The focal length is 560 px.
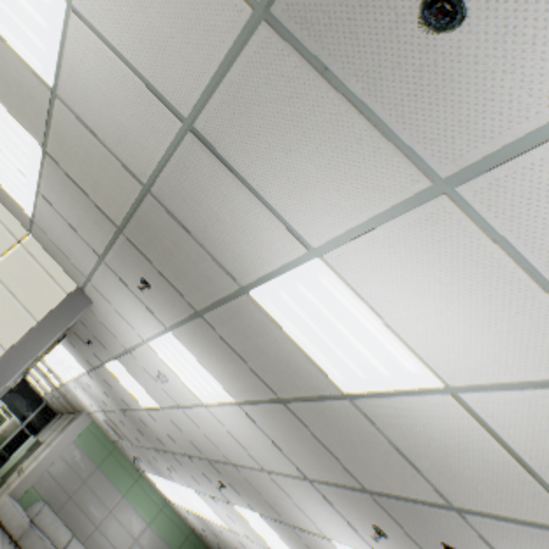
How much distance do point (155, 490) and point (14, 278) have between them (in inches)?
429

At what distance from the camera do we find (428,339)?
3.15 meters

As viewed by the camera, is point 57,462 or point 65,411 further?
point 65,411

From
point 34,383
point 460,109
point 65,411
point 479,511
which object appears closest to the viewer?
point 460,109

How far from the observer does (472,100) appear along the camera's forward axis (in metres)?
1.99

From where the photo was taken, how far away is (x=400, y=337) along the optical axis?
131 inches

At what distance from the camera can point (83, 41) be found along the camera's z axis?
3070mm

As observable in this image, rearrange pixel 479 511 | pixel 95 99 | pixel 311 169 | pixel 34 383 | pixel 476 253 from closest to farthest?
1. pixel 476 253
2. pixel 311 169
3. pixel 95 99
4. pixel 479 511
5. pixel 34 383

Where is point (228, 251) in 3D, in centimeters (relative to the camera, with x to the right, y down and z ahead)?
(-32, -17, 382)

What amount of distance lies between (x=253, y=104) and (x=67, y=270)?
502 centimetres

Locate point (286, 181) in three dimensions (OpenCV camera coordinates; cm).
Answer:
(5, -49, 290)

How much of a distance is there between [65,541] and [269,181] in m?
14.5

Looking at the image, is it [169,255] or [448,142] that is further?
[169,255]

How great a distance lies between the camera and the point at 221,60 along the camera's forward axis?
2.52m

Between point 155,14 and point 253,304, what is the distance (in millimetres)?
2204

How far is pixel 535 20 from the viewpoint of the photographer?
169cm

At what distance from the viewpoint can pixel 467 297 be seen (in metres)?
2.74

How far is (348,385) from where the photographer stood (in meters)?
4.10

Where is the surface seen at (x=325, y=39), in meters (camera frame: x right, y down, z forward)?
(0.19, -0.91, 2.12)

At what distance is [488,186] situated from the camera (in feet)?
7.30

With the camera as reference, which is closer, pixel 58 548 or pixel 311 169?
pixel 311 169

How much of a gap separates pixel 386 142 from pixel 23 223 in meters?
5.73

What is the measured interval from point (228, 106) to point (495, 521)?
3123 millimetres
